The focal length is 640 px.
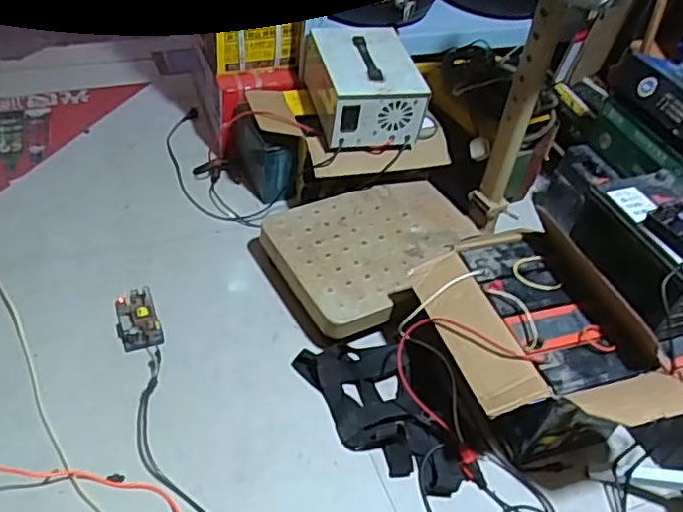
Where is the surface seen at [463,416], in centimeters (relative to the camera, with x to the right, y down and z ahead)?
(20.7, 27.4, 109.4)

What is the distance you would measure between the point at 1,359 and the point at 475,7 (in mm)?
1342

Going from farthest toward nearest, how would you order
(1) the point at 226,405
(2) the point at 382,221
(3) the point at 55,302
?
(2) the point at 382,221, (3) the point at 55,302, (1) the point at 226,405

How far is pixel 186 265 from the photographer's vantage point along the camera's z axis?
1.278 meters

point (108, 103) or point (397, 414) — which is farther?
point (108, 103)

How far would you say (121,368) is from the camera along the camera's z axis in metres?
1.085

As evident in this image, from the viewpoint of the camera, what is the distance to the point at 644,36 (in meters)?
1.376

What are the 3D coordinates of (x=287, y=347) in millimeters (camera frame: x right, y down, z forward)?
(-99, 167, 1152)

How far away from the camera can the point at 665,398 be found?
0.894 metres

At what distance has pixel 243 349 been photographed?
1144 millimetres

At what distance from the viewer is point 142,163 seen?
1473 mm

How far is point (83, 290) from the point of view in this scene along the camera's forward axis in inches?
47.33

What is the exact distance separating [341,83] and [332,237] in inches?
11.51

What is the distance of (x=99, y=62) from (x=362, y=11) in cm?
81.8

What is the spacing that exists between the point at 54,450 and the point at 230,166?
2.417ft

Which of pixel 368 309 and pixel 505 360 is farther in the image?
pixel 368 309

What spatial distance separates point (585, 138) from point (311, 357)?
0.774 m

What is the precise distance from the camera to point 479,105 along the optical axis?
1.334 metres

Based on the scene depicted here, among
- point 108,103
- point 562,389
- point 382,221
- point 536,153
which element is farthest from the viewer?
point 108,103

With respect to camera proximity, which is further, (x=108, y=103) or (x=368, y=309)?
(x=108, y=103)

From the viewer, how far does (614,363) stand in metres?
0.974

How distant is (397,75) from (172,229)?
0.566 metres

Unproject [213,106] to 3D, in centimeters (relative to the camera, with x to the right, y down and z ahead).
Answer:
(-30.2, -35.3, 149.1)
